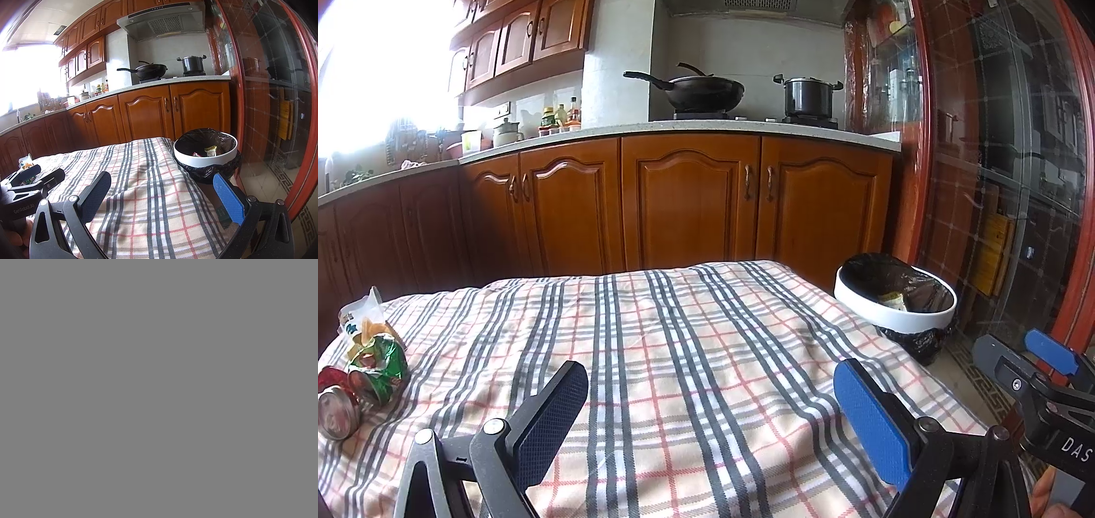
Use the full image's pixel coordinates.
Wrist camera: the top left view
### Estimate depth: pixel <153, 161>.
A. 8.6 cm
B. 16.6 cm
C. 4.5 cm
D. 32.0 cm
D

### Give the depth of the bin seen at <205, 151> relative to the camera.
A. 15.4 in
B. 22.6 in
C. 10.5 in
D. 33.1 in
A

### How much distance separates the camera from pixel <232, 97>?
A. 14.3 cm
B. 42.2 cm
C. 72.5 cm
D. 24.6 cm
C

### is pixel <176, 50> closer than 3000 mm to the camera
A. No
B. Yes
B

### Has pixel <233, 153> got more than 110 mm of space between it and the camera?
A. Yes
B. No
A

